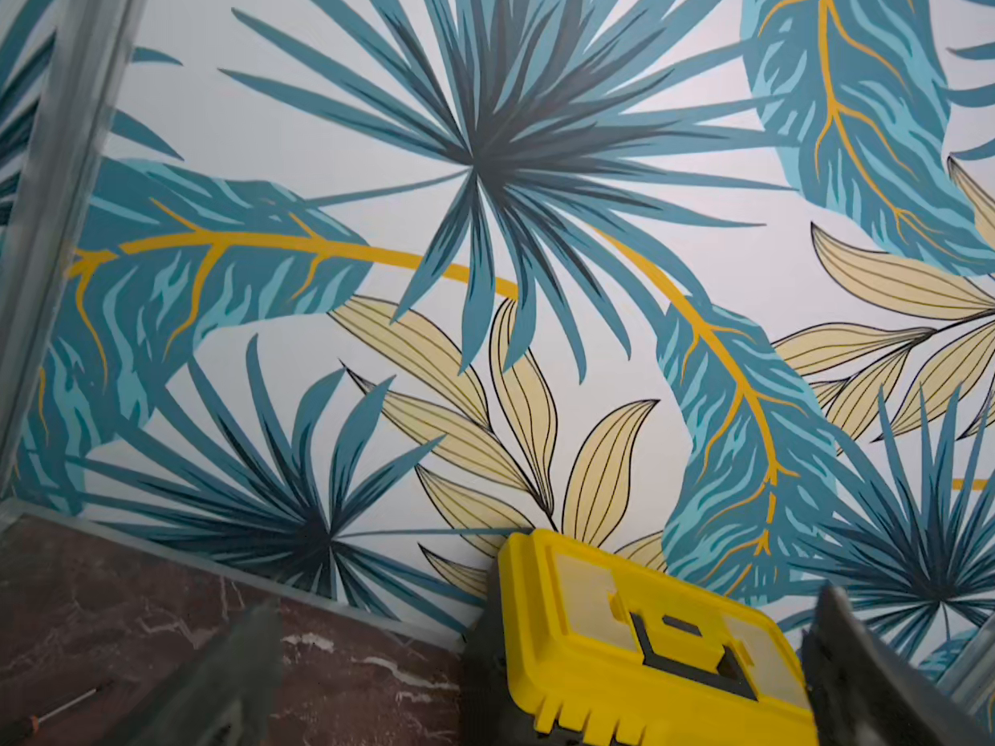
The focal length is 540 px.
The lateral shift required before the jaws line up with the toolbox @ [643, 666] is 3.5 inches to the right.
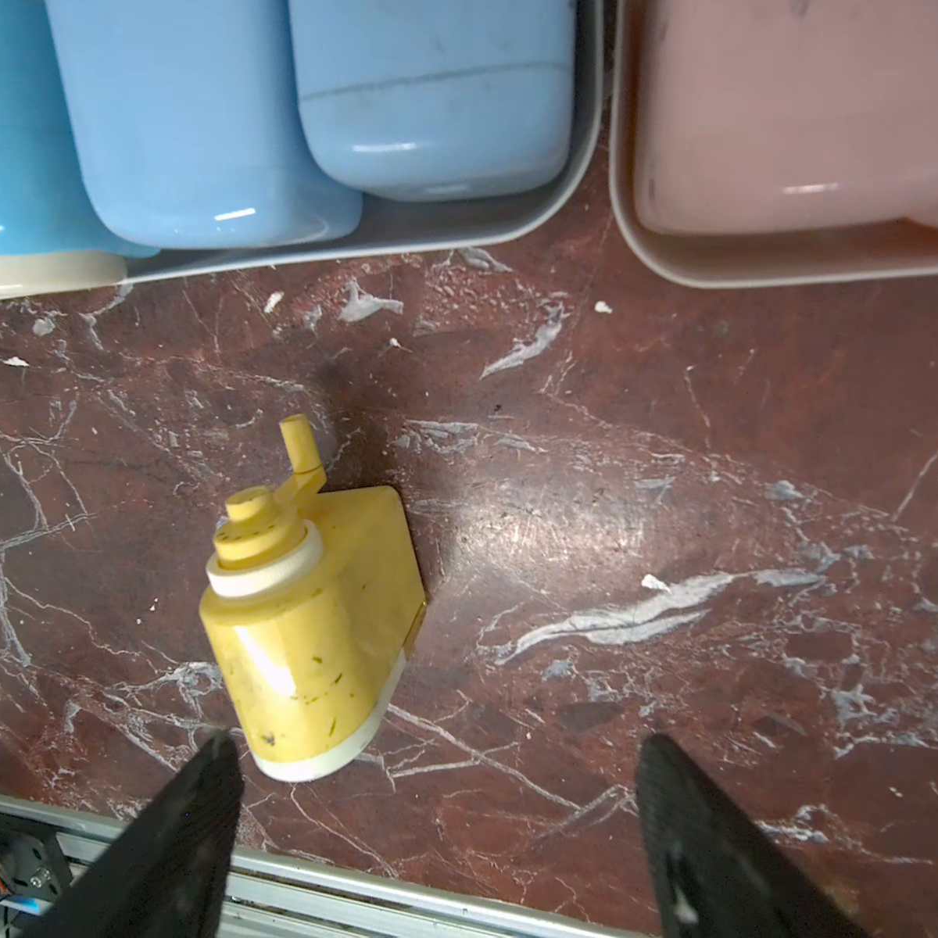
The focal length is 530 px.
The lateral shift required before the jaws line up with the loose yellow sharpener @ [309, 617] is 1.5 inches to the left.
